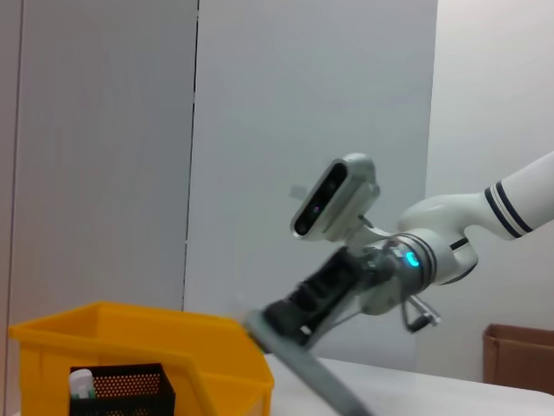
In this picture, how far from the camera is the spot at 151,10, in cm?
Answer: 82.5 cm.
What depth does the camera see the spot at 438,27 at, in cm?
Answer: 265.6 cm.
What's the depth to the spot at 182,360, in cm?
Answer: 44.7 cm.
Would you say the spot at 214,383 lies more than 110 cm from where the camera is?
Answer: Nope.
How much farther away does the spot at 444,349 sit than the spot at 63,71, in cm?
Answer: 207.8 cm.
